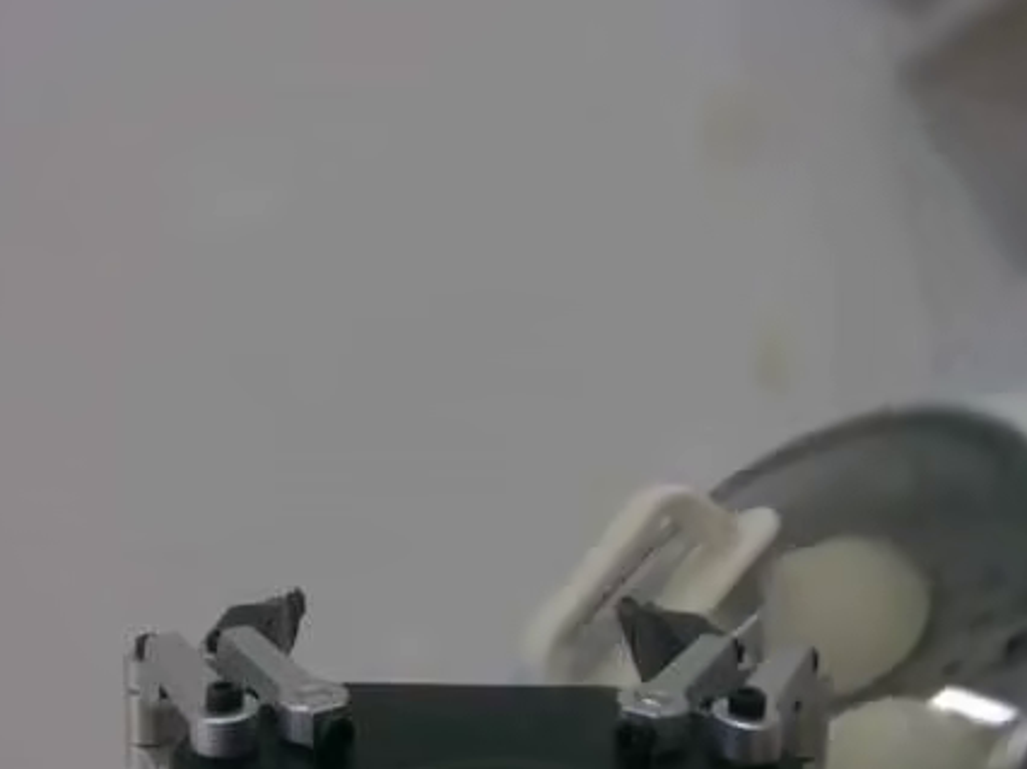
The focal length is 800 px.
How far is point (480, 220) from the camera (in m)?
0.70
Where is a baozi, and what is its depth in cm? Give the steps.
Pixel: (847, 615)
Edge pixels: (782, 557), (907, 655)
Size in the image = √((907 − 782)² + (655 − 557)²) = 159 px
Physical size ≈ 7.7 cm
Depth = focal length × physical size ÷ size in the image = 800 × 7.7 ÷ 159 = 38.7 cm
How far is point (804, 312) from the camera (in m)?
0.77
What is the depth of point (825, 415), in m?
0.76
